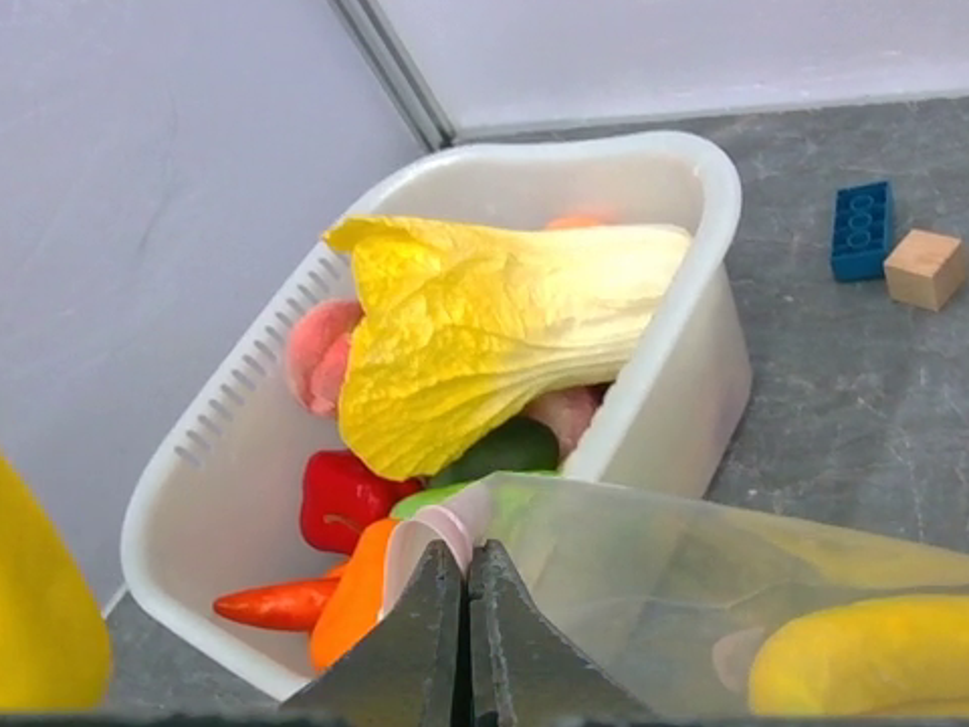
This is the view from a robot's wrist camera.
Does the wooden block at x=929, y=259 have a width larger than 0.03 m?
yep

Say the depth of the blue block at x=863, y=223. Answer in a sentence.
The blue block at x=863, y=223 has a depth from the camera of 528 mm.

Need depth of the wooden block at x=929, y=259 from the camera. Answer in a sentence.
The estimated depth of the wooden block at x=929, y=259 from the camera is 475 mm.

